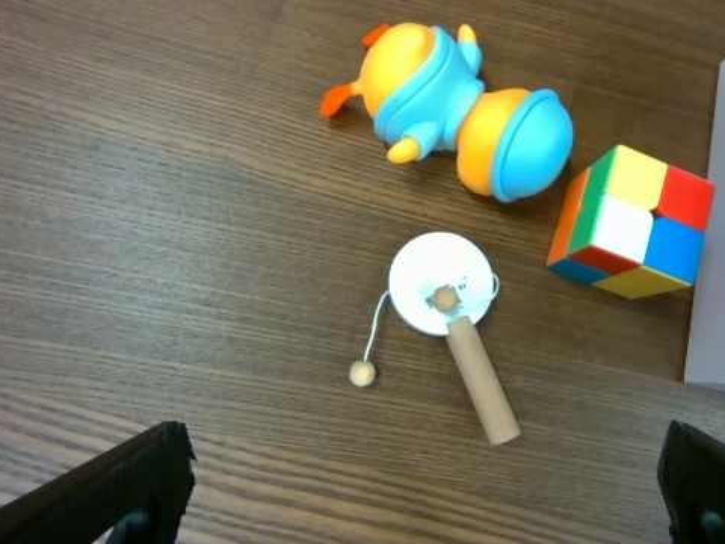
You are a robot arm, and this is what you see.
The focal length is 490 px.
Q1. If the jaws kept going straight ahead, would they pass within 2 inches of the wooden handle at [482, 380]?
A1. No

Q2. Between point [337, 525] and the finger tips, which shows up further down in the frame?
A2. Point [337, 525]

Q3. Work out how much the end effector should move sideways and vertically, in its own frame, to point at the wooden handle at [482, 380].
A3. 1.0 inches to the right, 2.7 inches down

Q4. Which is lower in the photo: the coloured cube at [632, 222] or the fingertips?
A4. The fingertips

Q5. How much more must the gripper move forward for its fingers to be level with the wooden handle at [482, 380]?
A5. 4.2 inches

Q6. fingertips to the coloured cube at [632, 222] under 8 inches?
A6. Yes

